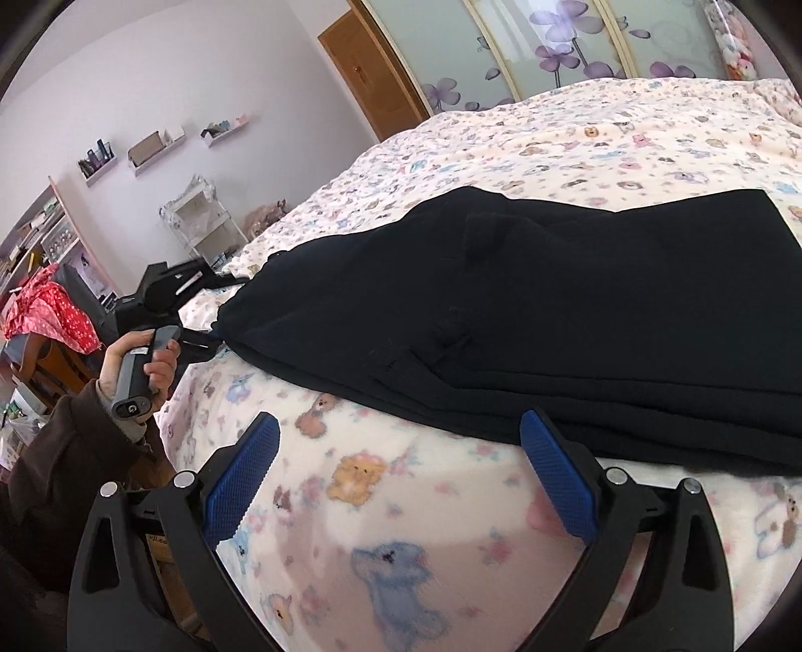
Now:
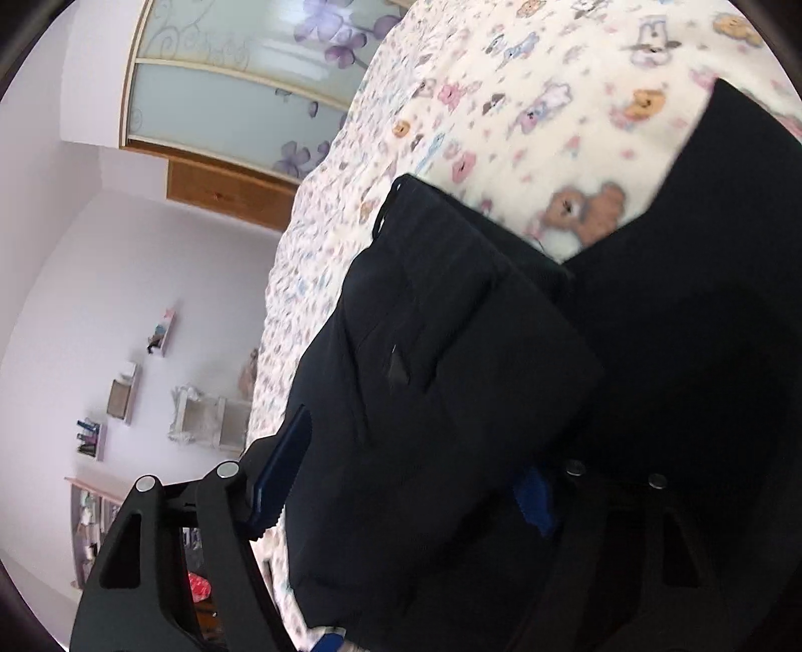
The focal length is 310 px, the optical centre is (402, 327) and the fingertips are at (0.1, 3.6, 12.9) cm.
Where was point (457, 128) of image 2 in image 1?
[638, 155]
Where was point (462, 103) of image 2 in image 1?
[647, 148]
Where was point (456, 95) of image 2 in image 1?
[645, 142]
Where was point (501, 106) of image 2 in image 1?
[670, 164]
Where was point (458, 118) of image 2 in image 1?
[640, 152]
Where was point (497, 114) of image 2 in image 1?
[666, 165]
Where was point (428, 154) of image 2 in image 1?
[607, 154]
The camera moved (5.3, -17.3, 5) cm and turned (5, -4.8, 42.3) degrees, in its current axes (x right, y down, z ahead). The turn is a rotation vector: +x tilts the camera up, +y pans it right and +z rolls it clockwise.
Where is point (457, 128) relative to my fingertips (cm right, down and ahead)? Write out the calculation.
Match in image 1: (638, 155)
Lens distortion: too large to triangulate
Estimated depth ≈ 20.8 cm
Right of the camera ≈ 4.4 cm
Down from the camera ≈ -15.9 cm
Offset = (right, down, depth) - fingertips = (4.4, -15.9, 20.8) - (0.1, 3.6, 12.9) = (4.3, -19.5, 7.9) cm
Between the fingers? no
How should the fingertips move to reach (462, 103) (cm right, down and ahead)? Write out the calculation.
Match in image 1: (647, 148)
Lens distortion: too large to triangulate
Estimated depth ≈ 20.7 cm
Right of the camera ≈ 5.1 cm
Down from the camera ≈ -18.8 cm
Offset = (right, down, depth) - fingertips = (5.1, -18.8, 20.7) - (0.1, 3.6, 12.9) = (5.0, -22.4, 7.8) cm
Between the fingers? no
